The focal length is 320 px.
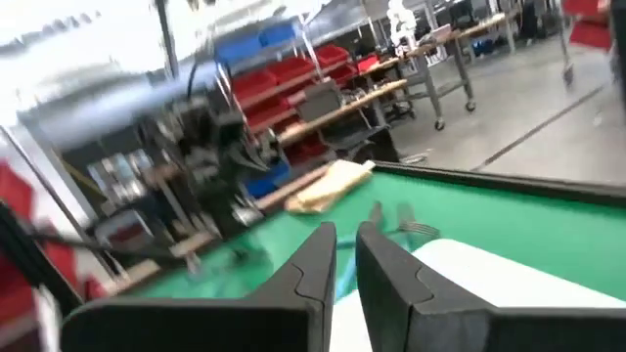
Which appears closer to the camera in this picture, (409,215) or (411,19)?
(409,215)

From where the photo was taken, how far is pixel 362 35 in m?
4.43

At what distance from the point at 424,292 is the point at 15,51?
15.387 feet

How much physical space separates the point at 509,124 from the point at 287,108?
7.620 feet

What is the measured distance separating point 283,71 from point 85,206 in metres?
2.78

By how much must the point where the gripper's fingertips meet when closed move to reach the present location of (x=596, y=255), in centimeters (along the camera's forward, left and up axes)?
(18.2, -25.3, -5.5)

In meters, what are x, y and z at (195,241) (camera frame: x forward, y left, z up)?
(0.816, 0.305, -0.165)

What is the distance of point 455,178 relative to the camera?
536 mm

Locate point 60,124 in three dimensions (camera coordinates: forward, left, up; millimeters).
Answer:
(3534, 2858, 593)

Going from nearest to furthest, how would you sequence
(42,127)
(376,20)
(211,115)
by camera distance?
(211,115), (42,127), (376,20)

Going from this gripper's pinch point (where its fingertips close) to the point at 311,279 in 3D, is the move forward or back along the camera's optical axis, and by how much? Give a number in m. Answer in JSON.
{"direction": "back", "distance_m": 0.044}

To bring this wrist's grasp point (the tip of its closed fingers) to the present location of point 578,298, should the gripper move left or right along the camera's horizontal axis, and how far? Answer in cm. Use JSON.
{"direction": "right", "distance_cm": 17.0}

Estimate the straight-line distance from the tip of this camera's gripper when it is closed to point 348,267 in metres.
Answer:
0.35

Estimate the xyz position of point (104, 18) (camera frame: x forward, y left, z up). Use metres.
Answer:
(3.506, 2.343, 1.782)

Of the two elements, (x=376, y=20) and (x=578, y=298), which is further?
(x=376, y=20)

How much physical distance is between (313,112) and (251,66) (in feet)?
3.88

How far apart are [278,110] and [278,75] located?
0.57m

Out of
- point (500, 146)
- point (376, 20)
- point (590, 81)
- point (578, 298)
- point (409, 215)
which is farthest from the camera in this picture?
point (376, 20)

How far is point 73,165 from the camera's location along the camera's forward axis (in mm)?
3568

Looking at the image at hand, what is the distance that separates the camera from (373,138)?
2.77 m

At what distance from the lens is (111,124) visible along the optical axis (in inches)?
146.19

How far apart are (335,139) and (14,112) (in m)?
3.49

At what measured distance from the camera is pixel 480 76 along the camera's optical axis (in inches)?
192.67

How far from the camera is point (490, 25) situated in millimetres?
4565

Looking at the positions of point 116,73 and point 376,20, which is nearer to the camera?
point 116,73

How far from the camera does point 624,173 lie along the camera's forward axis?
1615mm

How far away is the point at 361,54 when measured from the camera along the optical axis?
14.602 feet
